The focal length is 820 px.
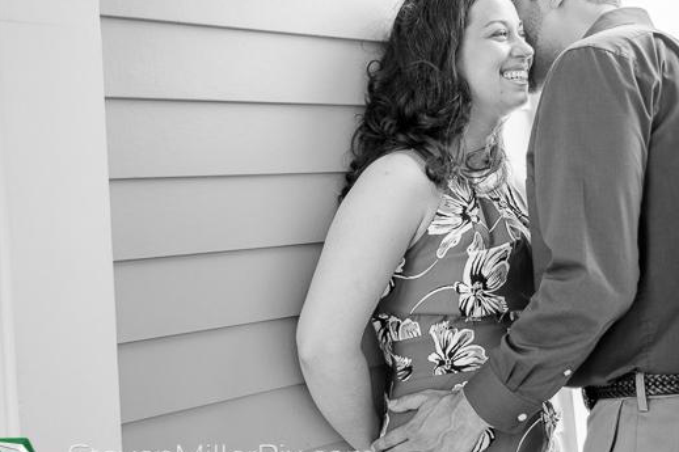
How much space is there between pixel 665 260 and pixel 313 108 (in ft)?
2.56

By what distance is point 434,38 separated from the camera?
177 centimetres

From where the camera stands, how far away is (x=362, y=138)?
5.95ft

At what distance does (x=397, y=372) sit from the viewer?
171 centimetres

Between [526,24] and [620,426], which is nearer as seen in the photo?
[620,426]

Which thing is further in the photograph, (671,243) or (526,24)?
(526,24)

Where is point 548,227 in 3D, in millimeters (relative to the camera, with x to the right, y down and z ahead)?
(365, 2, 1425)

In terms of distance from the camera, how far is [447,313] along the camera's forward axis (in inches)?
64.5

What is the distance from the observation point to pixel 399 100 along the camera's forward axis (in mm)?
1782

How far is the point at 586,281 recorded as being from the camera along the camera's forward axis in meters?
1.36

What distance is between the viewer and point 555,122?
1.44m

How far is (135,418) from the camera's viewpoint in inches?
58.0

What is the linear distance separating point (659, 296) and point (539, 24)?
74cm

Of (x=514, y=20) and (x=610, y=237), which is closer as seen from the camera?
(x=610, y=237)

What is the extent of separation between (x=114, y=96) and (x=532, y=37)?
37.6 inches

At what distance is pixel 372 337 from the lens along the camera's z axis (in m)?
1.86

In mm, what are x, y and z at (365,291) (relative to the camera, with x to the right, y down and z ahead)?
(50, 127, 1589)

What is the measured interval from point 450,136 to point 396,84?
0.17m

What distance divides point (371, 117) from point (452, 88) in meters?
0.19

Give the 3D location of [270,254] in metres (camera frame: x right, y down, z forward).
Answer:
(-0.14, 0.06, 1.68)

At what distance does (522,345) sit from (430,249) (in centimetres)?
30
